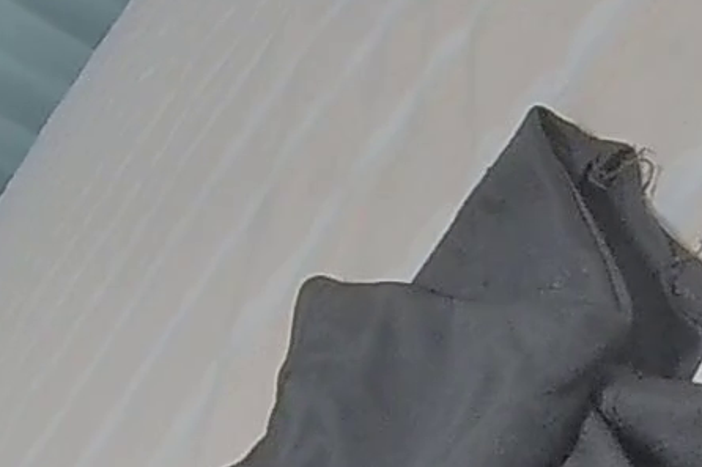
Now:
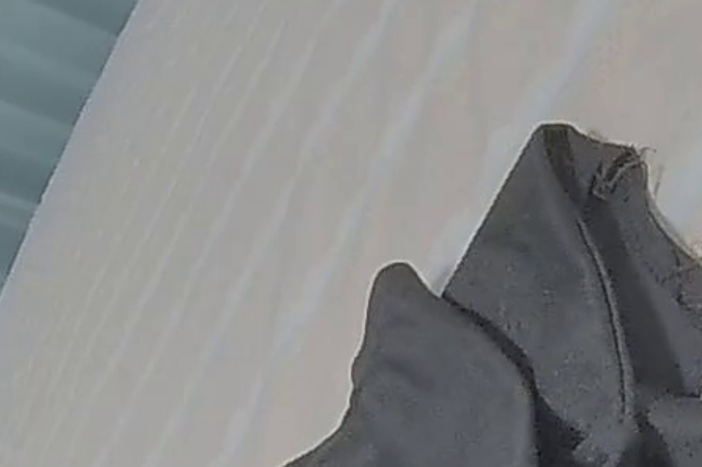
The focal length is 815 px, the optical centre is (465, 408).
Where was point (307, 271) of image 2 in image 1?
[274, 267]
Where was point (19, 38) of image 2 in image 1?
out of view
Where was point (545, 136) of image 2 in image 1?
[541, 116]
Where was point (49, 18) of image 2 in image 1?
[28, 21]
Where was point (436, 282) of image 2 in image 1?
[408, 271]
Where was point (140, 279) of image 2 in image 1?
[94, 277]
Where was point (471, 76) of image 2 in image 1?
[465, 83]
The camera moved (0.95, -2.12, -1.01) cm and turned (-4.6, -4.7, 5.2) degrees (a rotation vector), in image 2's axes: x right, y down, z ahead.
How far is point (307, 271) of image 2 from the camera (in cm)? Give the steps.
Match in image 1: (274, 267)
Lens distortion: small
Corrected for the turn = (274, 267) rotated by (4.6, 4.7, -5.2) degrees = (326, 216)
Shift in y = 216 - 271 = -55 px
Pixels from centre = 216 - 408 = -192 px
Depth = (focal length * move down - pixels from centre * move ahead) / shift = (815 * (-2.12) - (-192) * (-1.01)) / (-55) = (-1727.8 - 193.92) / (-55) = -1921.72 / (-55) = 34.9 cm
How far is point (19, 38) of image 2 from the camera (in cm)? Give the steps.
Match in image 1: out of view, so can't triangulate
Depth ~ 136.2 cm
